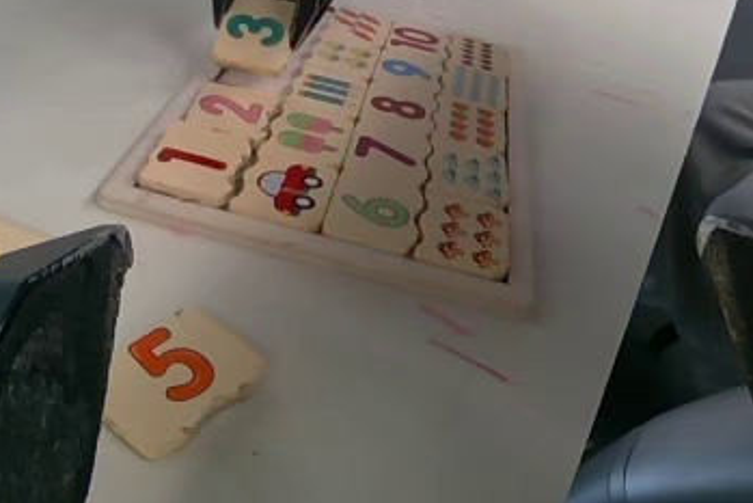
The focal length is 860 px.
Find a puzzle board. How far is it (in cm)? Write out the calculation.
Location: (374, 160)
Edge pixels: (178, 93), (529, 186)
Size in pixels = √((529 - 178)² + (186 - 93)²) = 363 px
True size ≈ 12.5 cm
Depth = focal length · true size / size in pixels = 860 · 12.5 / 363 = 29.6 cm
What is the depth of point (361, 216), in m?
0.255
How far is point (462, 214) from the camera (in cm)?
26.6
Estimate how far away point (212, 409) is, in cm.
18.1
